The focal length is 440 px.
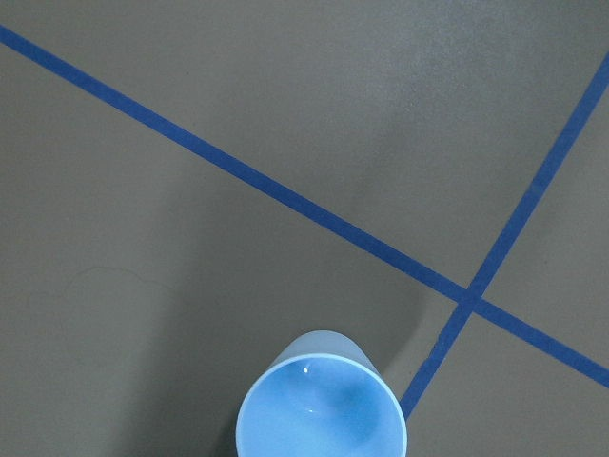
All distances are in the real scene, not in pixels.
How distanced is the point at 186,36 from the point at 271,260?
0.499 feet

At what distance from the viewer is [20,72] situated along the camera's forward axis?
0.287 m

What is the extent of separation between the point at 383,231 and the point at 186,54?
0.168m

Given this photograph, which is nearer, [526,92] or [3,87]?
[526,92]

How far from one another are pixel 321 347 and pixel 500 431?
14.5cm

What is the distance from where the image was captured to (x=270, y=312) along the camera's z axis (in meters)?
0.280

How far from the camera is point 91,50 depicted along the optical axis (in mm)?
283

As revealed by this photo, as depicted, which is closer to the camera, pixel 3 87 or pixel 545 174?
pixel 545 174

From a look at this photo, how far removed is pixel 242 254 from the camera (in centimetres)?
28.0

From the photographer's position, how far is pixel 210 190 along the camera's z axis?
0.920 ft

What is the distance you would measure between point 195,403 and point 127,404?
0.045 meters

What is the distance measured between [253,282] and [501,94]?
7.56 inches

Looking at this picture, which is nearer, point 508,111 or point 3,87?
point 508,111

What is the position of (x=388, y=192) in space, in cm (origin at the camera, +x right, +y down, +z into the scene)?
(5.2, -2.1, 27.3)

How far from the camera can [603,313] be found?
0.876 ft

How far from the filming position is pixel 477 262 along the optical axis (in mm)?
271

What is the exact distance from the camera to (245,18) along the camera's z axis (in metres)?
0.276

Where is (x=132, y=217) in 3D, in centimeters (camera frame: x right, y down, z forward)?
(-11.1, -0.6, 28.5)

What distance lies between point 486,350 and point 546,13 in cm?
20.8

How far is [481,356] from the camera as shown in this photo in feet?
0.894

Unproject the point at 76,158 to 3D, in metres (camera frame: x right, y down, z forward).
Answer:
(-0.149, -0.045, 0.286)
